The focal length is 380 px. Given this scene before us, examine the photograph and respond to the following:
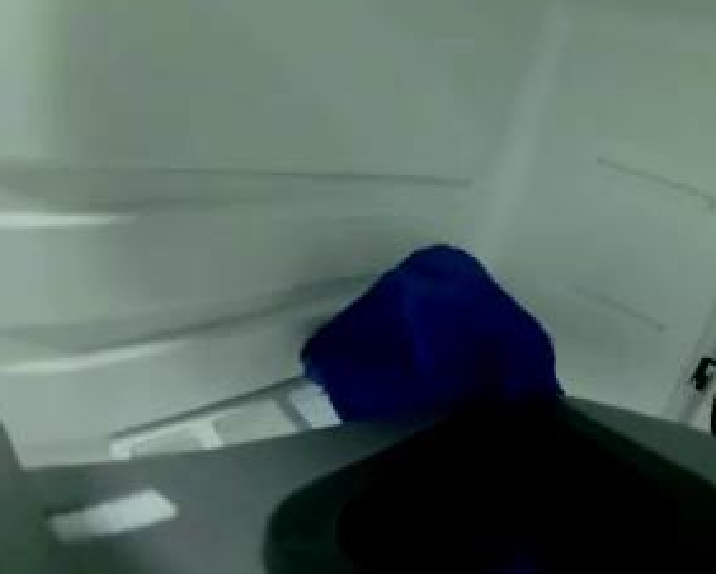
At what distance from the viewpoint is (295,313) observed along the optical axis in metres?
0.149

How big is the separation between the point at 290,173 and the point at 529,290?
0.395 ft

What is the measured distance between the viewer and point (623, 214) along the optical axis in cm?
12.9

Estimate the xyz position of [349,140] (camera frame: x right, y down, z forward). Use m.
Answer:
(-0.005, -0.047, 0.124)

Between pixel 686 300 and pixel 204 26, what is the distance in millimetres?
184

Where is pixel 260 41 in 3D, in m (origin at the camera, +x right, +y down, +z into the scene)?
(-0.030, -0.061, 0.094)

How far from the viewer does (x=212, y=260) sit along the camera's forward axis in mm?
121

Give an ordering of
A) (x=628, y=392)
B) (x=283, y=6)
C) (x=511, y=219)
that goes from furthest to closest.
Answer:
(x=511, y=219) > (x=628, y=392) > (x=283, y=6)

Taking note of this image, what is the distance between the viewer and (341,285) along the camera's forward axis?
0.508ft

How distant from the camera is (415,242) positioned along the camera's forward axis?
6.57 inches

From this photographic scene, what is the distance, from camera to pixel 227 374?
143 mm

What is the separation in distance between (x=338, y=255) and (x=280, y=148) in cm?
4.6

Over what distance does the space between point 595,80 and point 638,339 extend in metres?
0.118

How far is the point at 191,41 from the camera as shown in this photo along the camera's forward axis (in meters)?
0.086

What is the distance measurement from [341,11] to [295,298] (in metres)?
0.095

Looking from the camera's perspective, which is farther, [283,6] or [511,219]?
[511,219]

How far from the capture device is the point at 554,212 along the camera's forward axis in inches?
6.08

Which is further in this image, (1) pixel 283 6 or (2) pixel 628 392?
(2) pixel 628 392

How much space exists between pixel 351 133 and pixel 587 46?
0.369ft

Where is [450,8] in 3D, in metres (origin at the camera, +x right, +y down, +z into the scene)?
(0.026, -0.099, 0.113)

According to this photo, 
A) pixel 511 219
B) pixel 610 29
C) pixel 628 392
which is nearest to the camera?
pixel 610 29

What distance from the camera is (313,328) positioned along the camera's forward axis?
15.6 centimetres

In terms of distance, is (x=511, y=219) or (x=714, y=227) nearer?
(x=714, y=227)
